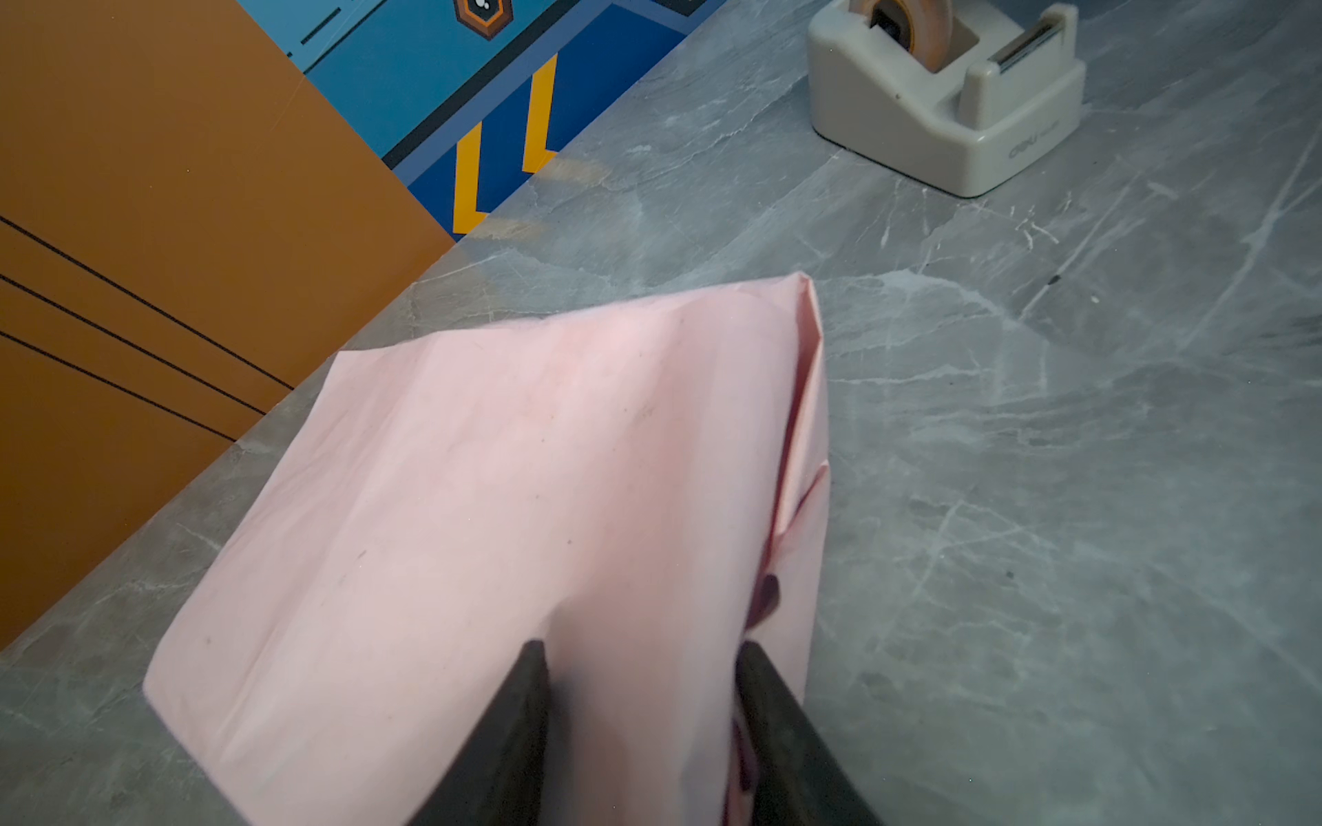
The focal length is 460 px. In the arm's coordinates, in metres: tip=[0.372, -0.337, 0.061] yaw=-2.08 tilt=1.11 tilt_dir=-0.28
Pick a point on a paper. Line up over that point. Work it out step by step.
Paper: pixel (567, 480)
Going straight down, the gripper lands at: (640, 673)
Offset right in the picture ≈ -0.016 m
Offset up in the picture ≈ 0.040 m
Picture right, in the arm's axes = (cos(yaw), sin(yaw)) = (cos(-2.08), sin(-2.08)) = (-0.487, -0.873)
Picture up, in the arm's axes = (-sin(yaw), cos(yaw)) = (0.873, -0.487)
Move = offset right × picture right + offset up × picture up = -0.016 × (-0.487, -0.873) + 0.040 × (0.873, -0.487) = (0.043, -0.006) m
Goal = tip + move = (0.372, -0.337) + (0.043, -0.006) = (0.415, -0.343) m
Distance to move = √(0.043² + (-0.006)²) = 0.043 m
Lined up already (within 0.02 m)? 0.043 ≥ 0.02, so no
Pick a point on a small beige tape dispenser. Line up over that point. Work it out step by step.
Small beige tape dispenser: pixel (947, 93)
Going straight down, the gripper lands at: (640, 673)
Offset right in the picture ≈ 0.123 m
Offset up in the picture ≈ 0.195 m
Picture right, in the arm's axes = (cos(yaw), sin(yaw)) = (cos(-2.08), sin(-2.08)) = (-0.487, -0.873)
Picture up, in the arm's axes = (-sin(yaw), cos(yaw)) = (0.873, -0.487)
Move = offset right × picture right + offset up × picture up = 0.123 × (-0.487, -0.873) + 0.195 × (0.873, -0.487) = (0.110, -0.202) m
Goal = tip + move = (0.372, -0.337) + (0.110, -0.202) = (0.482, -0.539) m
Distance to move = √(0.110² + (-0.202)²) = 0.230 m
Lined up already (within 0.02 m)? 0.230 ≥ 0.02, so no
